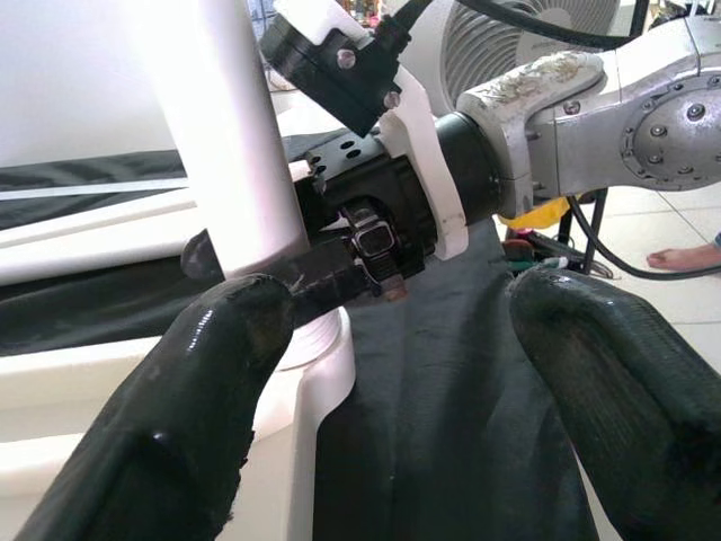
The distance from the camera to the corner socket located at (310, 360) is 0.211 m.
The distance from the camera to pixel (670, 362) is 0.061 m.
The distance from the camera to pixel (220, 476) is 0.066 m.
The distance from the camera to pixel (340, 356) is 0.226 m.
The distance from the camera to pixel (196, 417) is 0.062 m.
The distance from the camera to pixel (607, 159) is 0.175 m.
